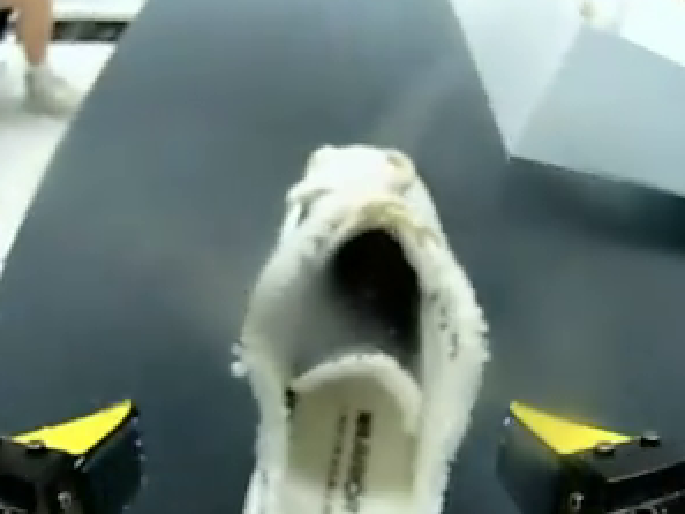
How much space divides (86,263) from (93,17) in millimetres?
1674

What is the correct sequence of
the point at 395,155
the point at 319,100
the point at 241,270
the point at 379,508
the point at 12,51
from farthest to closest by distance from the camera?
the point at 12,51 > the point at 319,100 > the point at 241,270 > the point at 395,155 > the point at 379,508

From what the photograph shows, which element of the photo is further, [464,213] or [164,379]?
[464,213]

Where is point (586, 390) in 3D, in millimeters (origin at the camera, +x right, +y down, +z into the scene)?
(161, 88, 285)

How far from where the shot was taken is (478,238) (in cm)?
33.8

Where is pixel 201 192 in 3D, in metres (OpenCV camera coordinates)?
(-0.094, -0.043, 0.315)

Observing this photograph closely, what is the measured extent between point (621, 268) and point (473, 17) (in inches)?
12.51

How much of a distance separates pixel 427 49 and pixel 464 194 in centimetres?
20.3

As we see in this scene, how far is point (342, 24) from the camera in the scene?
1.551ft

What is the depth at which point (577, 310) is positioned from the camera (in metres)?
0.320

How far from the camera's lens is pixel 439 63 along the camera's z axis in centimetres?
46.2

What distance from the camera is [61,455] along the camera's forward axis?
0.075 meters

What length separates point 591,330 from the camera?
0.312 meters

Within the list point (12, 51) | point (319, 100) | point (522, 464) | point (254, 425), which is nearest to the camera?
point (522, 464)

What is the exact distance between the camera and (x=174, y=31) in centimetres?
42.0

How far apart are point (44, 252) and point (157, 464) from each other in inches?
5.96

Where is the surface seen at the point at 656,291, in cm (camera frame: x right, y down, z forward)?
(26.2, 3.0, 34.7)

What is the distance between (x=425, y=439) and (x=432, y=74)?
1.191ft

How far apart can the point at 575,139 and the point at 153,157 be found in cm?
34.1

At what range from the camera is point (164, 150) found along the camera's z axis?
1.084 ft

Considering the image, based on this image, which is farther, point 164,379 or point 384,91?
point 384,91

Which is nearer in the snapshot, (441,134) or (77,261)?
(77,261)

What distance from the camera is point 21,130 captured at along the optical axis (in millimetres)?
1261
